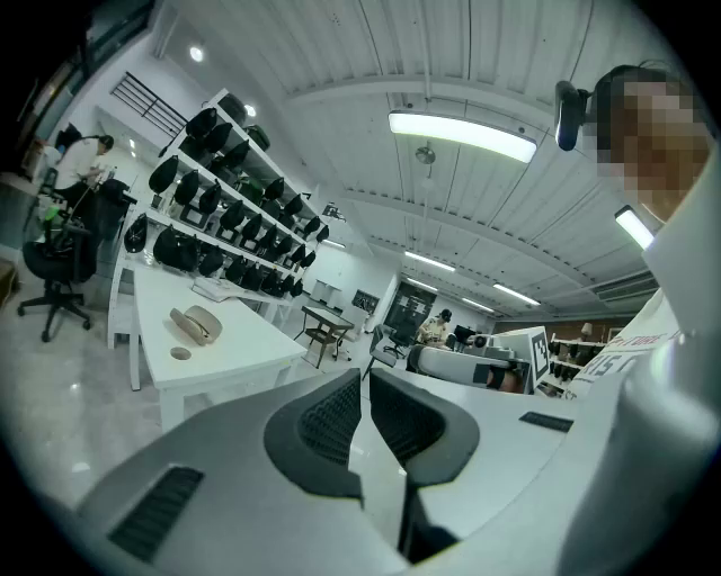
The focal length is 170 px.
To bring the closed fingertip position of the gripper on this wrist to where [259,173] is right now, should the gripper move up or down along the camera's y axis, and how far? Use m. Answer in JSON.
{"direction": "up", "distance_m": 1.205}

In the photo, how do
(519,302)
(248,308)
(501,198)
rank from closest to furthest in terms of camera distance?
1. (248,308)
2. (501,198)
3. (519,302)

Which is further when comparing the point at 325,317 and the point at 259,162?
the point at 325,317

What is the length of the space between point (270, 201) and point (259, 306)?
5.085 feet

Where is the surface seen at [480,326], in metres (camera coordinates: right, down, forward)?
(3.438, 1.184, 4.271)

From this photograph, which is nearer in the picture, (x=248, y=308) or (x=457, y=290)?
(x=248, y=308)

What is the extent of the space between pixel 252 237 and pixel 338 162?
6.338 ft

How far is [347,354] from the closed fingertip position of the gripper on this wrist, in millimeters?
2941

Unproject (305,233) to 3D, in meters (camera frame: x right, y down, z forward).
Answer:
(-0.763, -0.725, 2.217)

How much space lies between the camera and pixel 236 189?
1.174 m

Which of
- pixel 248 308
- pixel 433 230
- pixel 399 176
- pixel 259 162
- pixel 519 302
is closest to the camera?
pixel 248 308

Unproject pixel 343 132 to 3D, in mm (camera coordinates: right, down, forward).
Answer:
(-234, -1952, 1708)

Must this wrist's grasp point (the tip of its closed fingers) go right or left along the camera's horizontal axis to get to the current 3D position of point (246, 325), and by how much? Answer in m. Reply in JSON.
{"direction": "left", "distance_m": 0.521}

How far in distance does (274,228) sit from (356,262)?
3.122 metres

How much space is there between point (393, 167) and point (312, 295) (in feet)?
12.500

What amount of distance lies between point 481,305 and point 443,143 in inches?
166.94

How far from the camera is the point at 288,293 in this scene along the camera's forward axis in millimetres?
2205

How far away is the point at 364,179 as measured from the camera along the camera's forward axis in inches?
100.55

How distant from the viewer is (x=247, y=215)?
1517 mm

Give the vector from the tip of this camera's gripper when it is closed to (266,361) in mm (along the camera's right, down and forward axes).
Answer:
(-324, 199, 386)

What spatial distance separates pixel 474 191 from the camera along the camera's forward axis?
5.760ft

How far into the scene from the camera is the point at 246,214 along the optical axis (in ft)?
4.939

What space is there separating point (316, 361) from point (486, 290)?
14.828ft

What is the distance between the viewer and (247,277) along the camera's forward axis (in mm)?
1443

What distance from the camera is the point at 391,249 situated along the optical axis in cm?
438.1

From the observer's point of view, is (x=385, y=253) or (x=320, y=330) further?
(x=385, y=253)

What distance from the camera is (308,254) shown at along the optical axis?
7.120 ft
